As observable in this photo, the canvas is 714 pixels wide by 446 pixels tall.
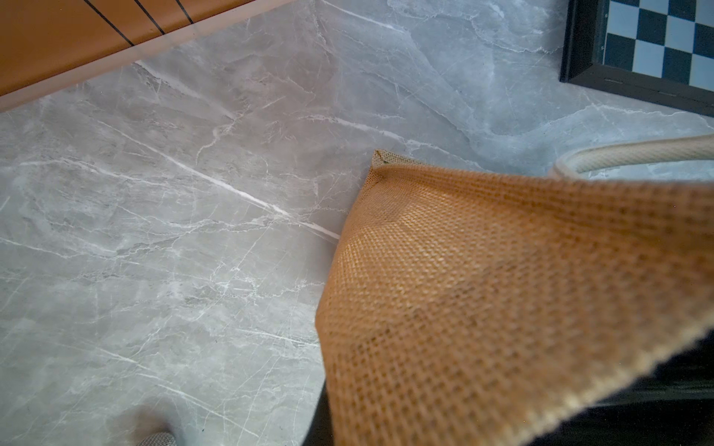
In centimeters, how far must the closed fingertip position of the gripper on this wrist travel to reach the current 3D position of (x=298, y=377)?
21.9

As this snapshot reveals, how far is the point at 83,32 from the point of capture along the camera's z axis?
0.258m

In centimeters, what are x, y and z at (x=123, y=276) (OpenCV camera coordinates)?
(-24.1, 5.7, 26.5)

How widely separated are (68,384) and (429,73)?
506mm

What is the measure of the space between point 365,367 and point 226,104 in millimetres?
300

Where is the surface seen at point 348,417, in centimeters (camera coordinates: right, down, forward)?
(-0.1, 4.5, 6.1)

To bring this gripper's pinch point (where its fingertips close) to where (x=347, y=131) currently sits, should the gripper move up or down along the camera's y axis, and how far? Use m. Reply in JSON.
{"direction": "up", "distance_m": 0.146}

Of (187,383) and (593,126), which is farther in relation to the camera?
(593,126)

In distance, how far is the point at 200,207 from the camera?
0.273 meters

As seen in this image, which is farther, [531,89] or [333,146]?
[531,89]

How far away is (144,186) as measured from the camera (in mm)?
270

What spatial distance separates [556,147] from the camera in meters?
0.308

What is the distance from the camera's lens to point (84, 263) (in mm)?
263

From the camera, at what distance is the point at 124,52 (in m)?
0.273

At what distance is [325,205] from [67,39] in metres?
0.310

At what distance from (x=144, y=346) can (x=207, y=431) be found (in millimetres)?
108

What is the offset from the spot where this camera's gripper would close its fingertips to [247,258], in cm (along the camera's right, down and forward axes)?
(-11.3, -1.0, 18.0)

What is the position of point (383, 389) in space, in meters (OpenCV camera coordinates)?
(0.008, 0.039, 0.062)

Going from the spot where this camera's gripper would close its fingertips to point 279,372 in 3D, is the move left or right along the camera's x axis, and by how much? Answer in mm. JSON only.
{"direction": "left", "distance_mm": 79}

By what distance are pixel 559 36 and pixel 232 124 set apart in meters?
0.413

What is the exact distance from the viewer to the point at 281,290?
0.908 feet

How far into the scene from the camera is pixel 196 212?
273mm

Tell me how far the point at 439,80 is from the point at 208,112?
0.883ft

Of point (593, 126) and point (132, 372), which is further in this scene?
point (593, 126)

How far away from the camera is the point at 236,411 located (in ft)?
0.880
